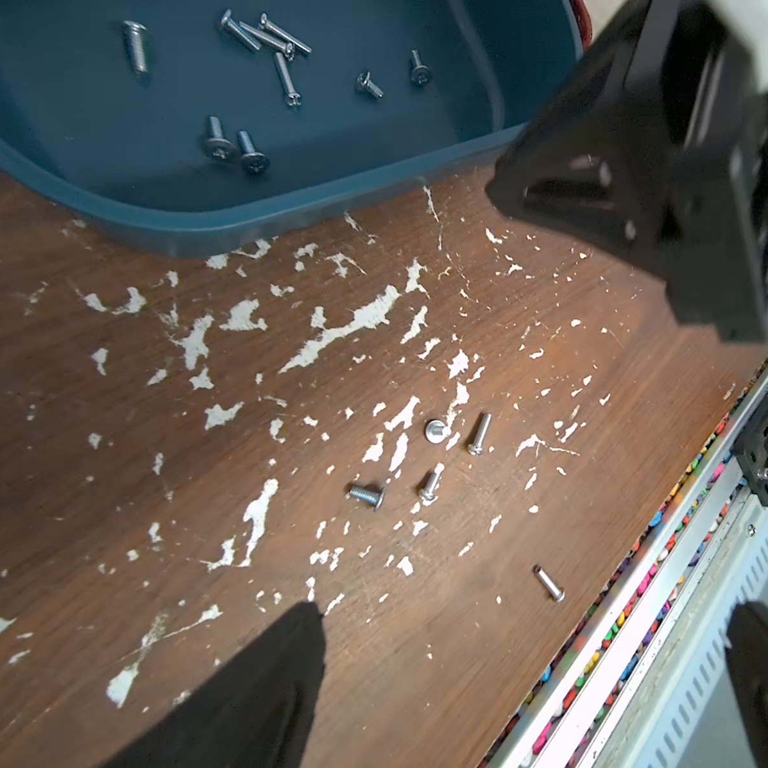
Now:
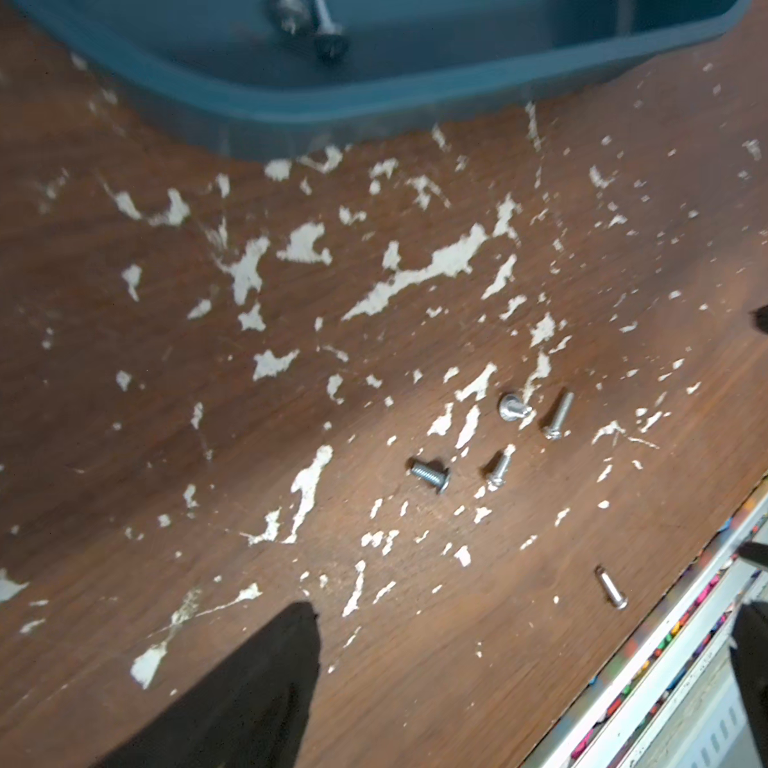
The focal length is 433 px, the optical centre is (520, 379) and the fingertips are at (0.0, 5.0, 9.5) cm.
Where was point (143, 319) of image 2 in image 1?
[110, 390]
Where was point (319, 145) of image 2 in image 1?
[250, 239]
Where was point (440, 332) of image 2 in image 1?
[366, 375]
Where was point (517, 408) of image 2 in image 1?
[441, 431]
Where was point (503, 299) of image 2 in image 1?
[419, 343]
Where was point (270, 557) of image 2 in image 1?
[228, 580]
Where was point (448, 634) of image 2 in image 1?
[398, 639]
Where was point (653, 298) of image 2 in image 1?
[556, 327]
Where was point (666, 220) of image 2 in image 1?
[559, 263]
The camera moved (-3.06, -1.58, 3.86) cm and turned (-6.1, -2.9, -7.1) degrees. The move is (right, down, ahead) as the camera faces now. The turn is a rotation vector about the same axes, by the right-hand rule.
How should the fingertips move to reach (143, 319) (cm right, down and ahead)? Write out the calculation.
In image 1: (110, 390)
Lens distortion: small, but non-square pixels can throw off triangulation
Depth ~ 13.2 cm
Right of the camera ~ -11.6 cm
Down from the camera ~ -1.7 cm
From the fingertips = (right, down, depth) - fingertips = (-11.6, -1.7, 13.2) - (0.0, 5.0, 9.5) = (-11.6, -6.7, 3.7) cm
Is that point where the fingertips would close? no
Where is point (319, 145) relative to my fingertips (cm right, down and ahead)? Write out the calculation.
In image 1: (250, 239)
Lens distortion: small
Corrected for the turn = (250, 239) rotated by (6.1, 2.9, 7.1) degrees = (291, 159)
Parallax in x = 291 - 319 = -28 px
Pixels from centre = 291 - 520 = -229 px
Depth = (focal length * move right - pixels from centre * move ahead) / parallax = (433 * (-3.06) - (-229) * 3.86) / (-28) = (-1324.98 - (-883.94)) / (-28) = -441.04 / (-28) = 15.8 cm
Right of the camera ~ -7.4 cm
Down from the camera ~ -8.0 cm
From the fingertips = (right, down, depth) - fingertips = (-7.4, -8.0, 15.8) - (0.0, 5.0, 9.5) = (-7.4, -13.0, 6.3) cm
Is that point where the fingertips would close? no
